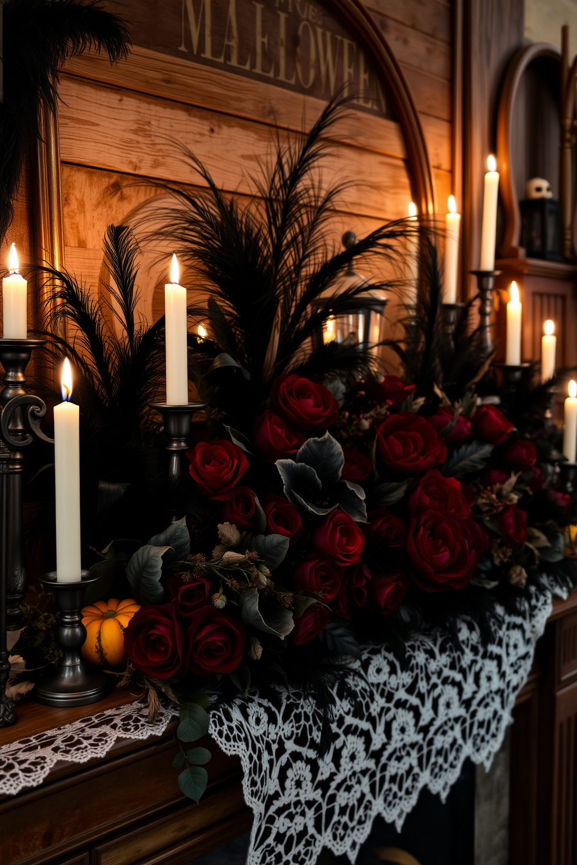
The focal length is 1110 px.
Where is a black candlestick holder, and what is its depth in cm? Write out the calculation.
Location: (72, 643)
Edge pixels: (70, 583), (72, 704)
Size in pixels = √((72 − 70)² + (704 − 583)²) = 121 px
Physical size ≈ 12.4 cm
Depth = focal length × physical size ÷ size in pixels = 1110 × 12.4 ÷ 121 = 113.8 cm
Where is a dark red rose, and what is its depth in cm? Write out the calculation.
Location: (443, 549)
Edge pixels: (435, 510), (451, 588)
Size in pixels = √((451 − 435)² + (588 − 510)²) = 80 px
Physical size ≈ 9.2 cm
Depth = focal length × physical size ÷ size in pixels = 1110 × 9.2 ÷ 80 = 127.7 cm
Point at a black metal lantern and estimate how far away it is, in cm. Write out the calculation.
Location: (357, 312)
Edge pixels: (352, 342), (354, 233)
Size in pixels = √((354 − 352)² + (342 − 233)²) = 109 px
Physical size ≈ 15.9 cm
Depth = focal length × physical size ÷ size in pixels = 1110 × 15.9 ÷ 109 = 161.9 cm
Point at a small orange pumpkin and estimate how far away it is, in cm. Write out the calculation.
Location: (106, 631)
Edge pixels: (98, 665), (115, 597)
Size in pixels = √((115 − 98)² + (665 − 597)²) = 70 px
Physical size ≈ 7.4 cm
Depth = focal length × physical size ÷ size in pixels = 1110 × 7.4 ÷ 70 = 117.3 cm
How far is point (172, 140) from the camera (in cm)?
148.2
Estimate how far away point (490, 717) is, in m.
1.473
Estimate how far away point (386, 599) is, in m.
1.267
